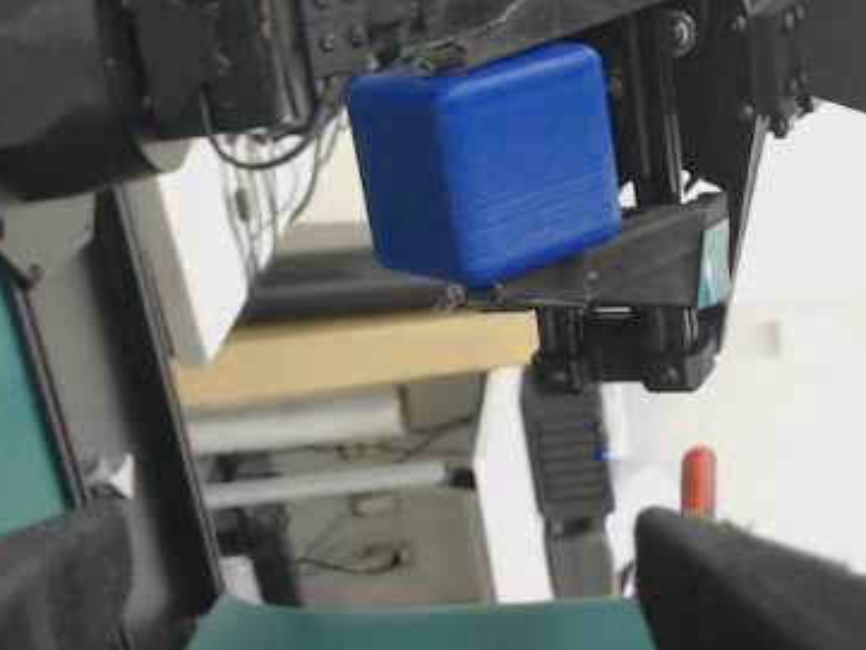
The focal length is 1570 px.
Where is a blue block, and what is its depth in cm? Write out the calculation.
Pixel: (485, 161)
Edge pixels: (366, 188), (613, 151)
Size in the image = sqrt((613 - 366)**2 + (188 - 151)**2) = 250 px
Real size ~ 5.0 cm
Depth = focal length * real size / size in the image = 1570 * 5.0 / 250 = 31.4 cm
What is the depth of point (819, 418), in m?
2.148
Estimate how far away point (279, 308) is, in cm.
180.0
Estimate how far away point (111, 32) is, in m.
0.673
